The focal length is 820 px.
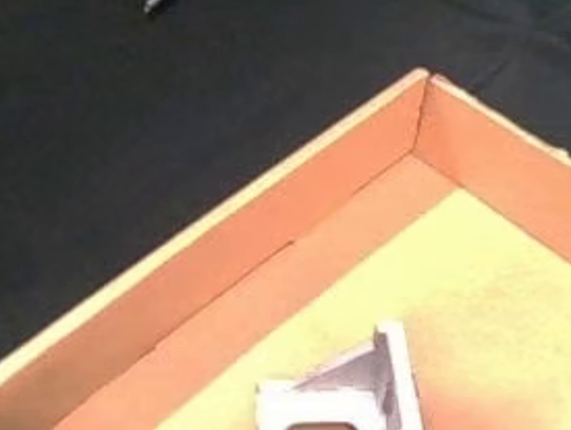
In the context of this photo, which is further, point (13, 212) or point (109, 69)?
point (109, 69)

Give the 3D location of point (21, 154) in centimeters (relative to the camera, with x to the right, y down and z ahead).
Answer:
(-10.6, -2.4, 31.8)

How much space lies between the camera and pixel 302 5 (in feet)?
1.253

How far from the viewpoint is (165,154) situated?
12.71 inches

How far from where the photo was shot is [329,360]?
9.69 inches

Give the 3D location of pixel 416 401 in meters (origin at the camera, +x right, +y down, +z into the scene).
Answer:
(0.033, 0.047, 0.216)

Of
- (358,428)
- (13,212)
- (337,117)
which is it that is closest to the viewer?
(358,428)

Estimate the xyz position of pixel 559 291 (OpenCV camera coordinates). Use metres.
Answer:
(0.091, 0.026, 0.291)

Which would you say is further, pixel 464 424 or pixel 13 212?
pixel 13 212

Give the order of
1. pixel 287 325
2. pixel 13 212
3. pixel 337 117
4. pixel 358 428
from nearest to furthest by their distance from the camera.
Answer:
pixel 358 428, pixel 287 325, pixel 13 212, pixel 337 117

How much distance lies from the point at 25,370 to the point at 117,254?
76mm

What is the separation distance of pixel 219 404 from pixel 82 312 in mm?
54

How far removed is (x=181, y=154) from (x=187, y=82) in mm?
42

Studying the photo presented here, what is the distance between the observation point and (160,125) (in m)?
0.332

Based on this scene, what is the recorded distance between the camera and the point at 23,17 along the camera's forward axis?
37.0cm

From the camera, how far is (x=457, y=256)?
0.298 meters

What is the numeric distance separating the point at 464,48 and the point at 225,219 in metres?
0.161

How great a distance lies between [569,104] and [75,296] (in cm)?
21.2

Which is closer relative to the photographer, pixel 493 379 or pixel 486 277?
pixel 493 379

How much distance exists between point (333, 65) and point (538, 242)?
0.115 meters

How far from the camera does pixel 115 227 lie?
30.0cm

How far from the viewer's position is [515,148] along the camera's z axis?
0.945 ft

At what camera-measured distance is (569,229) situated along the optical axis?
290mm
